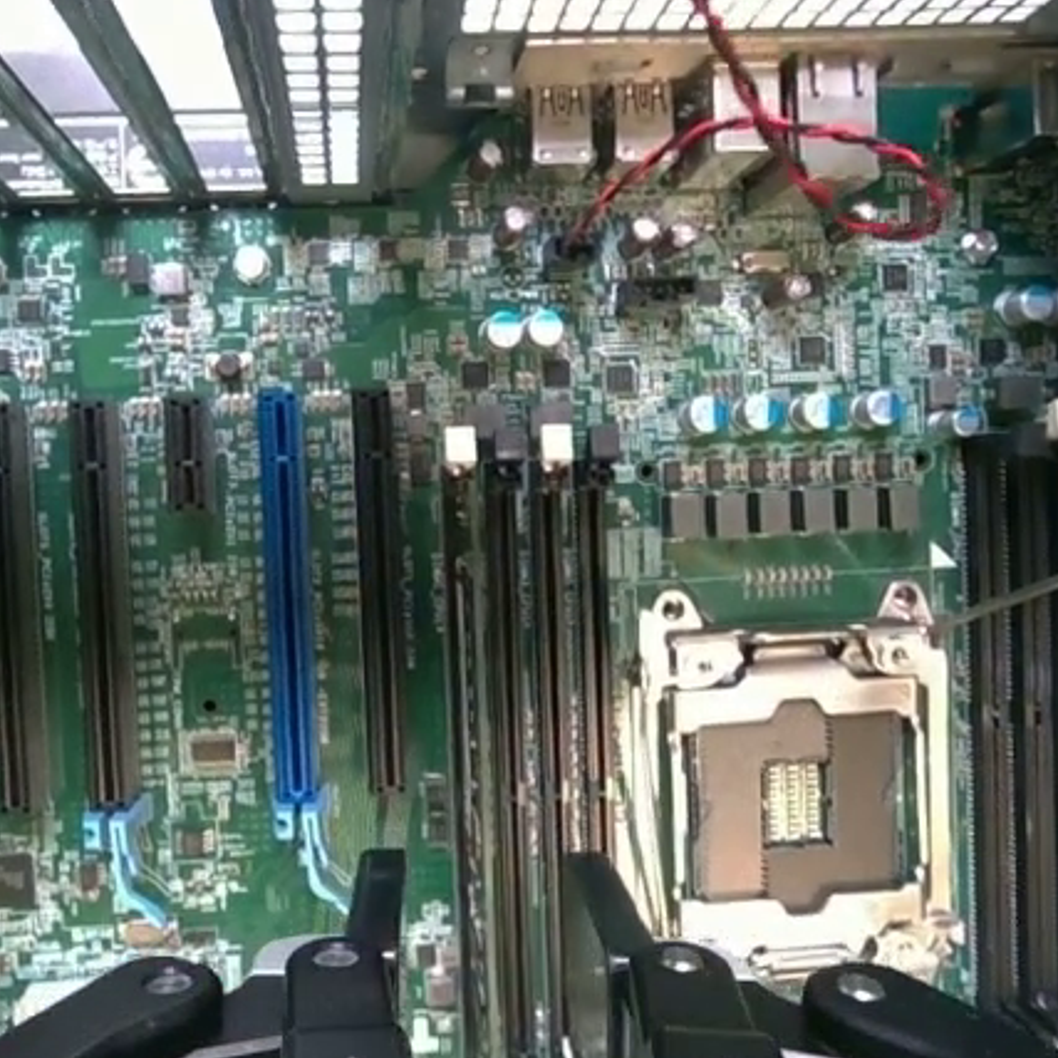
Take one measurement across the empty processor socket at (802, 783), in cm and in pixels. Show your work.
Real size ~ 6.9 cm
Edge pixels: (670, 787), (950, 780)
Size in the image = sqrt((950 - 670)**2 + (787 - 780)**2) = 280 px
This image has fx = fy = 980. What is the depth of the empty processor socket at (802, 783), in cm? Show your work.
Distance from the camera = focal length * real size / size in the image = 980 * 6.9 / 280 = 24.1 cm
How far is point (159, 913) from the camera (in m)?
0.207
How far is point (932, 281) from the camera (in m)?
0.229
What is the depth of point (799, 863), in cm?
22.8
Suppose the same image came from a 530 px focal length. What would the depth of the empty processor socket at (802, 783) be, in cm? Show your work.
Distance from the camera = focal length * real size / size in the image = 530 * 6.9 / 280 = 13.1 cm
